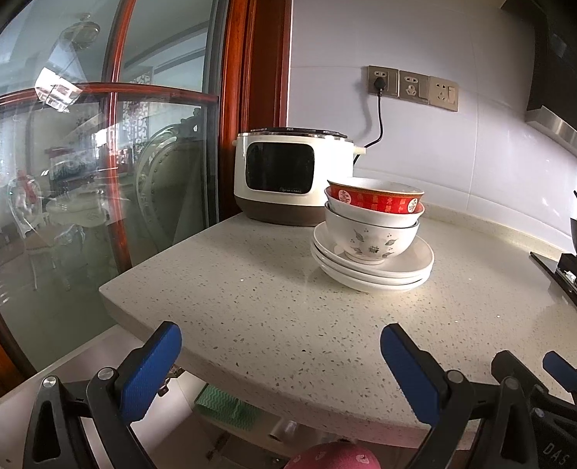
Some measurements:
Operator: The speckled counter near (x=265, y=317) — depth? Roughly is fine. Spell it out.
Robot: One hundred eighty-five millimetres.
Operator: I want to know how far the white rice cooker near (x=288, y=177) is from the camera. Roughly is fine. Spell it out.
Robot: Three hundred sixty-seven millimetres.
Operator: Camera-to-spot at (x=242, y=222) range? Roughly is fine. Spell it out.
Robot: Four hundred sixteen millimetres.
